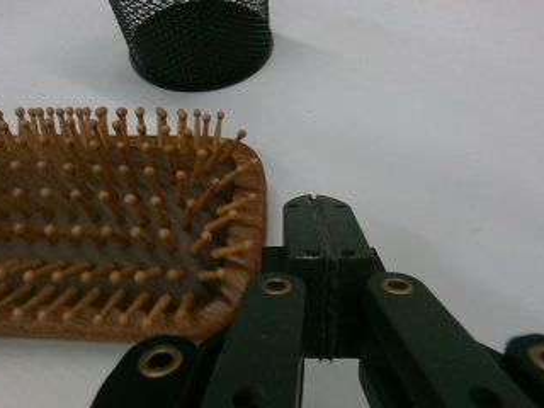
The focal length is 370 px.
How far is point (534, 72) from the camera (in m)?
0.199
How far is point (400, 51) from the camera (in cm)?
21.1
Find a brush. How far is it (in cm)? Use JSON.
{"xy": [75, 230], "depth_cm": 10.2}
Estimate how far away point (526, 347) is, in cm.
5.5
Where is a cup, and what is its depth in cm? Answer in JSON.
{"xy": [199, 43], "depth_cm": 17.4}
